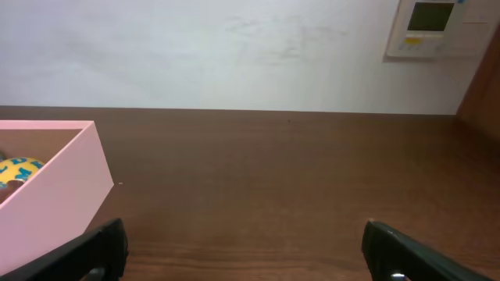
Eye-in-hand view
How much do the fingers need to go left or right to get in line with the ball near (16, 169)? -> Left: 0.26 meters
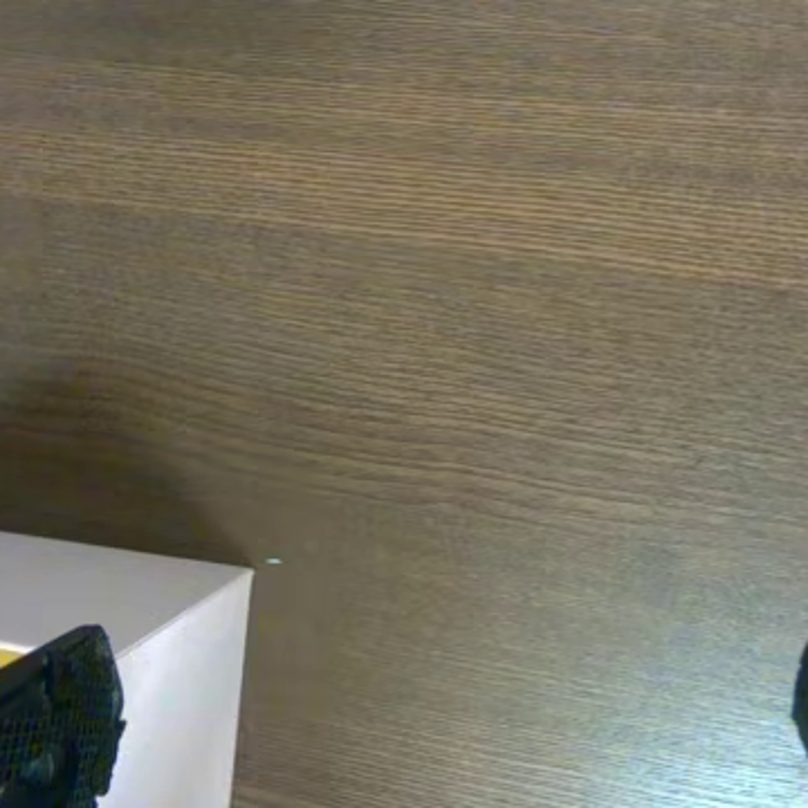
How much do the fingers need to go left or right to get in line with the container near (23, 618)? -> Left: 0.14 meters
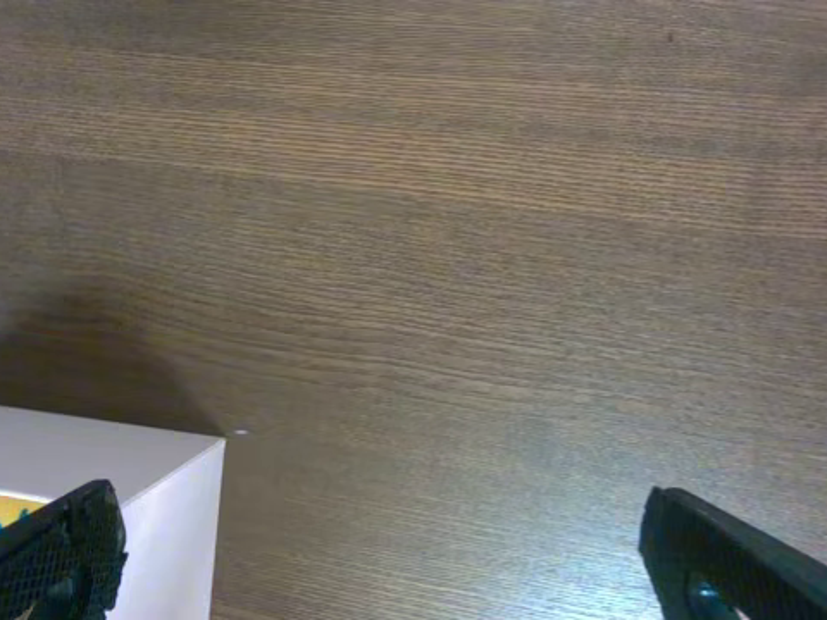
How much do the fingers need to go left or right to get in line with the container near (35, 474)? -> Left: 0.15 meters
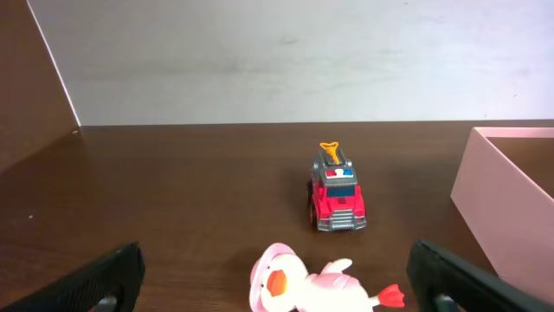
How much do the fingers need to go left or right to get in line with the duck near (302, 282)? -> Right: 0.02 meters
